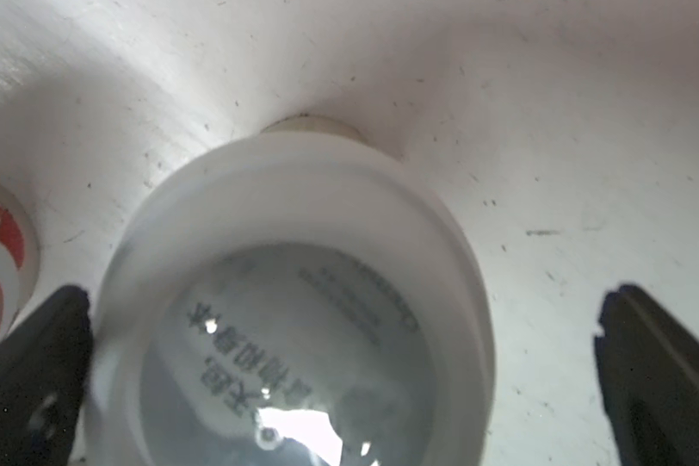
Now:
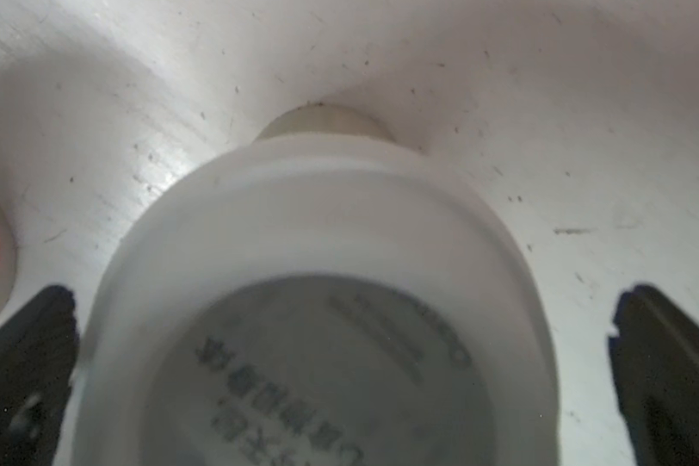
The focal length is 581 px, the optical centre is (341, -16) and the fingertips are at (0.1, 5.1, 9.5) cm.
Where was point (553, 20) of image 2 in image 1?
[521, 39]
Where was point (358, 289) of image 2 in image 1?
[323, 259]
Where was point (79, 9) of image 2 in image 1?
[97, 31]
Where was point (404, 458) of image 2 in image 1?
[363, 412]
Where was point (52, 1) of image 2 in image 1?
[73, 25]
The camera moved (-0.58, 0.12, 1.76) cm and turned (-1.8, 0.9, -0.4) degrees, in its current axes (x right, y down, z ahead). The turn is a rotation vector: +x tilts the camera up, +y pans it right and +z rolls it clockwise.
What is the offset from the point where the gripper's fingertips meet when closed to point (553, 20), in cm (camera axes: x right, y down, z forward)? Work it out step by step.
In image 1: (521, 39)
Lens distortion: small
Without the rotation = (521, 39) rotated by (1.8, -0.9, 0.4) degrees = (510, 22)
Parallax in x = 510 - 553 = -43 px
Pixels from centre = 510 - 341 = 169 px
Depth = (focal length × move right - pixels from centre × move ahead) / parallax = (581 × (-0.58) - 169 × 1.76) / (-43) = (-336.98 - 297.44) / (-43) = -634.42 / (-43) = 14.8 cm
Right of the camera = (x - centre x) × depth / focal length = (553 - 341) × 14.8 / 581 = 5.4 cm
Down from the camera = (y - centre y) × depth / focal length = (20 - (-16)) × 14.8 / 581 = 0.9 cm
From the fingertips = (right, down, depth) - fingertips = (5.4, 0.9, 14.8) - (0.1, 5.1, 9.5) = (5.3, -4.2, 5.3) cm
If I closed now, would that point be between the fingertips? no
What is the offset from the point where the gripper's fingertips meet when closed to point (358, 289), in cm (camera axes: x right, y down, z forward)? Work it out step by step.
In image 1: (323, 259)
Lens distortion: small
Without the rotation = (323, 259) rotated by (1.8, -0.9, 0.4) degrees = (312, 237)
Parallax in y = 237 - 289 = -52 px
Pixels from centre = 237 - (-16) = 253 px
Depth = (focal length × move down - pixels from centre × move ahead) / parallax = (581 × 0.12 - 253 × 1.76) / (-52) = (69.72 - 445.28) / (-52) = -375.56 / (-52) = 7.2 cm
Right of the camera ≈ 0.2 cm
Down from the camera ≈ 3.5 cm
From the fingertips = (right, down, depth) - fingertips = (0.2, 3.5, 7.2) - (0.1, 5.1, 9.5) = (0.1, -1.6, -2.3) cm
If I closed now, would that point be between the fingertips? no
